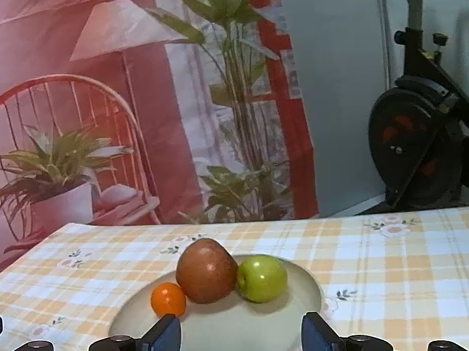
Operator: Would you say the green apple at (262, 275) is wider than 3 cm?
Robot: Yes.
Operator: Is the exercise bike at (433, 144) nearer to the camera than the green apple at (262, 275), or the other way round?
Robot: The green apple.
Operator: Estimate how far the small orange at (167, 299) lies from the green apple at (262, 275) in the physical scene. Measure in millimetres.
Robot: 94 mm.
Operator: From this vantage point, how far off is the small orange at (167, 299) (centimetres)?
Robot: 35.3 cm.
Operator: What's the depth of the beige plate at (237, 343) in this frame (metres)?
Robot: 0.316 m.
